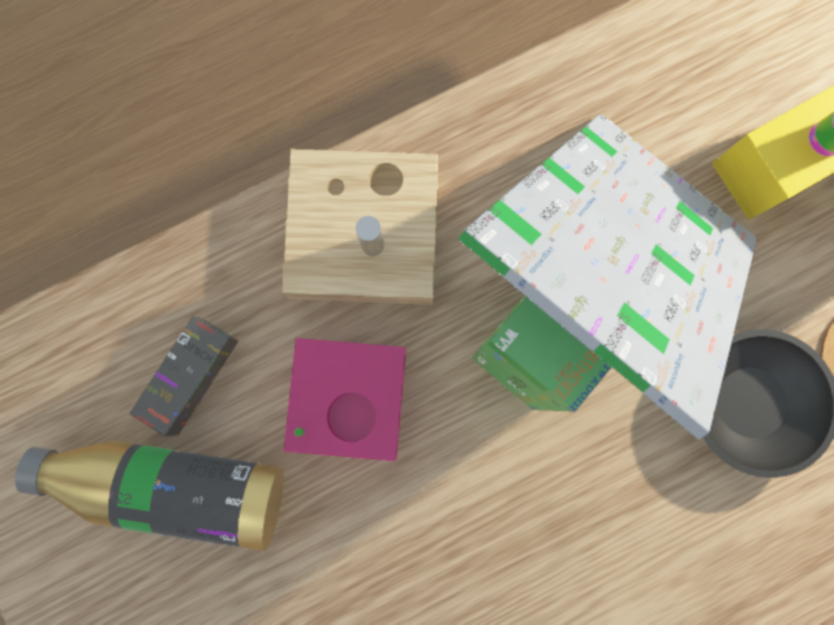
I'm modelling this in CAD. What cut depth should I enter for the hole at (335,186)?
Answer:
7 mm
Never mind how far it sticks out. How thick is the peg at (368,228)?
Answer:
15 mm
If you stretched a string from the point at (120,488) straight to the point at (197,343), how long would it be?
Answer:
101 mm
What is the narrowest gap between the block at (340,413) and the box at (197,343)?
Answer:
44 mm
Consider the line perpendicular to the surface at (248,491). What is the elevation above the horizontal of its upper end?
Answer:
64 degrees
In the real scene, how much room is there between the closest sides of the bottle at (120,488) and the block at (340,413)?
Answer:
11 mm
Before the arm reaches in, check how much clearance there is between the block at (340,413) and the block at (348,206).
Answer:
30 mm
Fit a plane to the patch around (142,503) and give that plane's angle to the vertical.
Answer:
79 degrees
